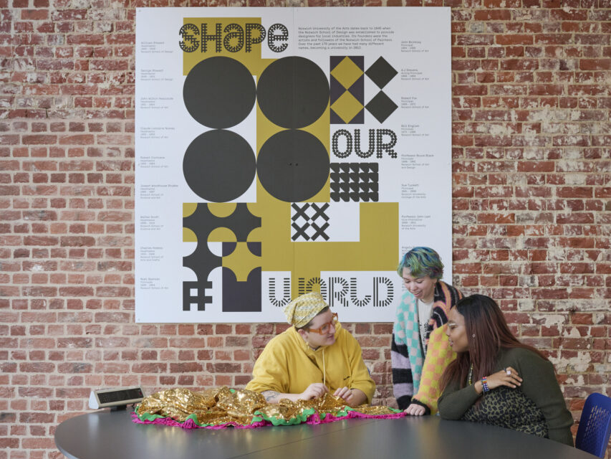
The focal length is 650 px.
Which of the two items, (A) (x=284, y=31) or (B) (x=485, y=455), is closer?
(B) (x=485, y=455)

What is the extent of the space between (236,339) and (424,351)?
1400 mm

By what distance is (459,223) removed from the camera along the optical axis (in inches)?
172

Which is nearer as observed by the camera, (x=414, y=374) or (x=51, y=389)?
(x=414, y=374)

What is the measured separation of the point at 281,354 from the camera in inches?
130

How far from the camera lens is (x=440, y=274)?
139 inches

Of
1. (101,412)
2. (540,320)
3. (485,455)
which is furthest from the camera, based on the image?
(540,320)

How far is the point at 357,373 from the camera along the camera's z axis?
133 inches

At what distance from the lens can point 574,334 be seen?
169 inches

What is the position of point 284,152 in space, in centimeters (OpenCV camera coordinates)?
(-15, -52, 441)

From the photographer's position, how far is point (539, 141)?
4.37 metres

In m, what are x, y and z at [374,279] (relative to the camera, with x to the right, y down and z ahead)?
(0.46, 0.33, 4.33)

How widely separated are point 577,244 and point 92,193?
3.33 metres

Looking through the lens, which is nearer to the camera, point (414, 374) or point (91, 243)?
point (414, 374)

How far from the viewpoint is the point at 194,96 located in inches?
176

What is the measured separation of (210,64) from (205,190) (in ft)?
2.82

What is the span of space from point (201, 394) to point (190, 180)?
1.78m

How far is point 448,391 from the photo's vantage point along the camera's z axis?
2.89 metres

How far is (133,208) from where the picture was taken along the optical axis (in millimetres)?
4464

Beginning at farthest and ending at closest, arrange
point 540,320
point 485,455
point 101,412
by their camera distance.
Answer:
point 540,320
point 101,412
point 485,455

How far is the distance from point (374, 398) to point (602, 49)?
2.84 meters

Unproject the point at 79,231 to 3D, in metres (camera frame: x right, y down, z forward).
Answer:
(-1.55, 0.01, 4.49)

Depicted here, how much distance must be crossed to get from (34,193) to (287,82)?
190 centimetres
